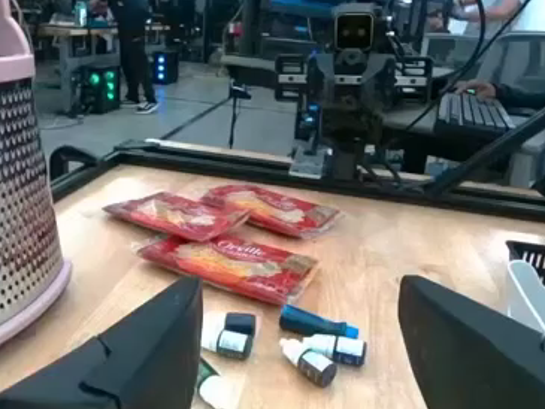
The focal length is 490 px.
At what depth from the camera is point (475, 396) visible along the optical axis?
7.7 centimetres

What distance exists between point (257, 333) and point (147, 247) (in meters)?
0.16

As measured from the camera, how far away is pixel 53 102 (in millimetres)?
4683

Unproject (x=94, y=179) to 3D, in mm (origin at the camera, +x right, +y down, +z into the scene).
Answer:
(-264, -36, 707)

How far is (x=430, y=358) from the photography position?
92 millimetres

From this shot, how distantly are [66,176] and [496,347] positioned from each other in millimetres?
680

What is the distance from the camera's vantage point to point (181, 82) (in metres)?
5.11

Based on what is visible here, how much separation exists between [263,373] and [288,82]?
362mm

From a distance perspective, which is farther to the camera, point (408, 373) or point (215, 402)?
point (408, 373)

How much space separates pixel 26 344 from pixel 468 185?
0.69 m

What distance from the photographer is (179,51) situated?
486.3 centimetres

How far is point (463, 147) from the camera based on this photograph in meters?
0.96

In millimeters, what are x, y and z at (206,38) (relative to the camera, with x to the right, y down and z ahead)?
(-662, -1667, 4831)

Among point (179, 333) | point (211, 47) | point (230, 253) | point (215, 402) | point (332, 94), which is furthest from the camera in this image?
point (211, 47)

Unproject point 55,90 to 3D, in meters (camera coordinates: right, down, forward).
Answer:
(-2.131, -1.123, 4.670)

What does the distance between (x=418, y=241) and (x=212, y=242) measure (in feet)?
0.89

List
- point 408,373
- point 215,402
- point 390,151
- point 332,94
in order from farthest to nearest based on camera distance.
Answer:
point 390,151
point 332,94
point 408,373
point 215,402

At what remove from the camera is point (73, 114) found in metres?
4.63

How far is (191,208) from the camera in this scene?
0.59m

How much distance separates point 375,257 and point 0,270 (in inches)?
15.19

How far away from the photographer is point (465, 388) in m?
0.08

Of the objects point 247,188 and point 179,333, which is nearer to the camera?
point 179,333

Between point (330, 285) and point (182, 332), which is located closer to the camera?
point (182, 332)
